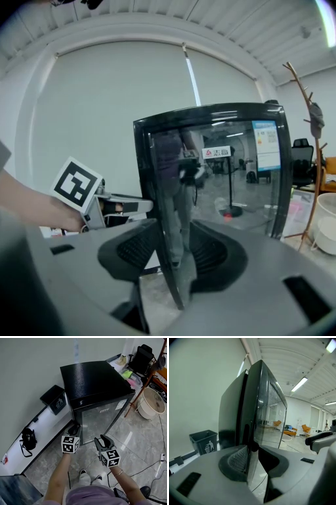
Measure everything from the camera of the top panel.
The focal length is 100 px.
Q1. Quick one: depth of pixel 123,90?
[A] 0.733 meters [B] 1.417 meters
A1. A

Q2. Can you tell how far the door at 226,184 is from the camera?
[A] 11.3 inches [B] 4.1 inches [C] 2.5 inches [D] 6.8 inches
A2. D

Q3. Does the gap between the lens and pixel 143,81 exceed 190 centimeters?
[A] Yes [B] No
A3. B

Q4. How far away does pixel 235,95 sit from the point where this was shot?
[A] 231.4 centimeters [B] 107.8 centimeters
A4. B

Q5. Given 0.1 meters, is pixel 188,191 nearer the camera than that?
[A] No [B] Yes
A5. A

